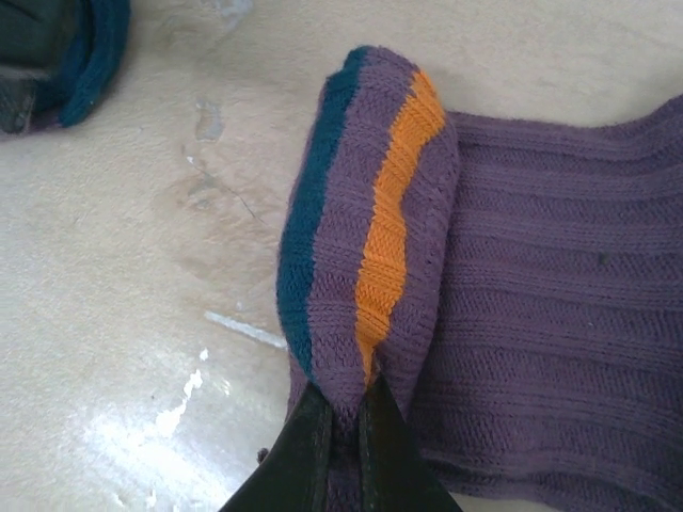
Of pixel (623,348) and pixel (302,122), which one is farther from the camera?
Pixel (302,122).
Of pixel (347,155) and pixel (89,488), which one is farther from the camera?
Pixel (89,488).
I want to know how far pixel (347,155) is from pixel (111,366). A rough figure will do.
Approx. 91 mm.
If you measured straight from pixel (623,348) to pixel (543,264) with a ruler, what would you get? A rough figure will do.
Approx. 27 mm.
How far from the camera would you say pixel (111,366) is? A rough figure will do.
Approx. 120 mm.
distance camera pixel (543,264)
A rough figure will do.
Approx. 107 mm.
